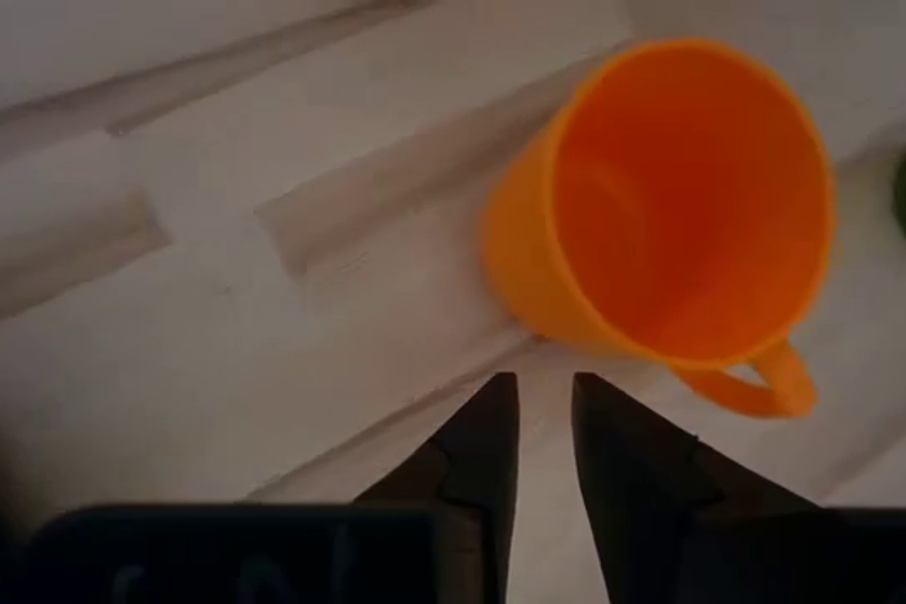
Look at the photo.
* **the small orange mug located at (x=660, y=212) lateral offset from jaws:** right by 0.05 metres
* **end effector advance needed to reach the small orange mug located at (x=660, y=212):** 0.12 metres
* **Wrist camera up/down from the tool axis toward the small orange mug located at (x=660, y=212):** up
